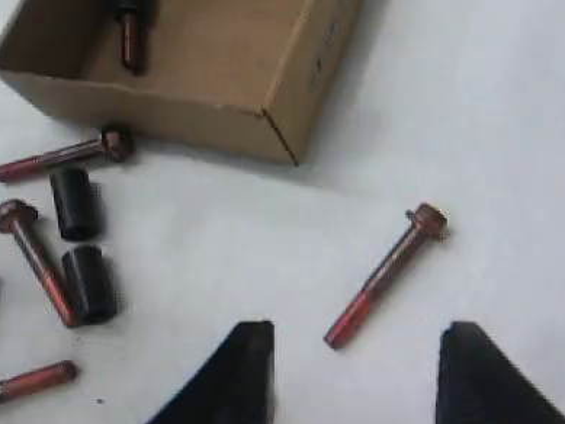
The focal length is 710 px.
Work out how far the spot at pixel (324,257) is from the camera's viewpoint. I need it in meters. about 0.336 m
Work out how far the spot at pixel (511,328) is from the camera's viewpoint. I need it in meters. about 0.299 m
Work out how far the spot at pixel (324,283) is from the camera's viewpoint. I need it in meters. about 0.330 m
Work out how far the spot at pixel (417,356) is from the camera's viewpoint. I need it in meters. about 0.304 m
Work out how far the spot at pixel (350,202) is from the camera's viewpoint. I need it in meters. about 0.345 m
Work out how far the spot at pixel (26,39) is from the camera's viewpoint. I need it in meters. about 0.379 m
